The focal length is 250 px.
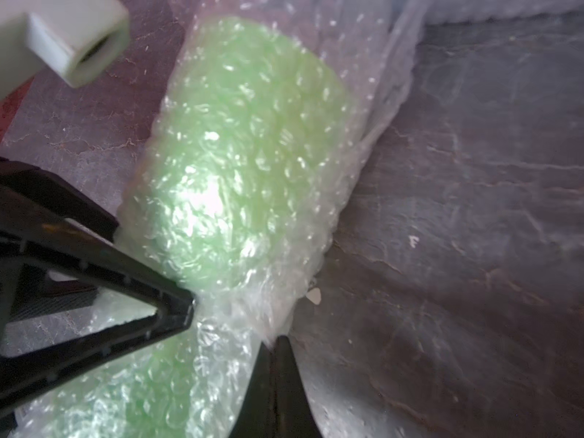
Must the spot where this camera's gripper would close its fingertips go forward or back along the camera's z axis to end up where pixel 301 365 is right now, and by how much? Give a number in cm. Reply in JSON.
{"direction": "forward", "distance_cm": 3.9}

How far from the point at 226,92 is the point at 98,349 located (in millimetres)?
97

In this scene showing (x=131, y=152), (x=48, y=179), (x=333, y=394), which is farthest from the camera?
(x=131, y=152)

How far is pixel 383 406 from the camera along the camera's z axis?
12.1 cm

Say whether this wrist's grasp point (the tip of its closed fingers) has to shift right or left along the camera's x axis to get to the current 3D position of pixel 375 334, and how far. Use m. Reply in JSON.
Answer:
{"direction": "right", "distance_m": 0.049}

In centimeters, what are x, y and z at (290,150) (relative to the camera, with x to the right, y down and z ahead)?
(-0.1, -2.3, 8.8)

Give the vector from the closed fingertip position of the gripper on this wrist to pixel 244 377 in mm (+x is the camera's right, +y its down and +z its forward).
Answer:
(-11, 11, 3)

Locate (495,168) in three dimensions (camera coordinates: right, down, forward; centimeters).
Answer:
(9.5, -2.2, 12.4)

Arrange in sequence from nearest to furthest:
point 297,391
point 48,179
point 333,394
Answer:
point 297,391 < point 48,179 < point 333,394

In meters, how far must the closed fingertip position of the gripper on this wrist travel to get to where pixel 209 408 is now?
0.037

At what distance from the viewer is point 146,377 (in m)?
0.104

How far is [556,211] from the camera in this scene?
0.115 metres

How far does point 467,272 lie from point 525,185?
0.144 feet

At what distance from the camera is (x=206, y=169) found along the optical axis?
8.6cm

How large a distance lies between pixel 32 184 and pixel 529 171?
0.218 metres

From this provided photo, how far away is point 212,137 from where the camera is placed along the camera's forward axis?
85 millimetres

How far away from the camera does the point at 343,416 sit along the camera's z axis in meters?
0.125

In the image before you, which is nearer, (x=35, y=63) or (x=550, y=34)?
(x=35, y=63)

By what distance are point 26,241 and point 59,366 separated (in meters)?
0.042

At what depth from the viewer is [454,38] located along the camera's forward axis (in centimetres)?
14.3

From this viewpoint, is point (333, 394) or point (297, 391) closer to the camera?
point (297, 391)

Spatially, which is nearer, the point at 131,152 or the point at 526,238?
the point at 526,238

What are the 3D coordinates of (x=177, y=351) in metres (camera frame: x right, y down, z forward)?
(-0.050, 0.054, 0.104)

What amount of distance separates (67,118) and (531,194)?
0.430 meters

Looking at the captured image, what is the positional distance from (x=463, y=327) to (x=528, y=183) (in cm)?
6.6

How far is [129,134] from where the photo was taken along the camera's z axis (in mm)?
228

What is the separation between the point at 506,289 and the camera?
115 millimetres
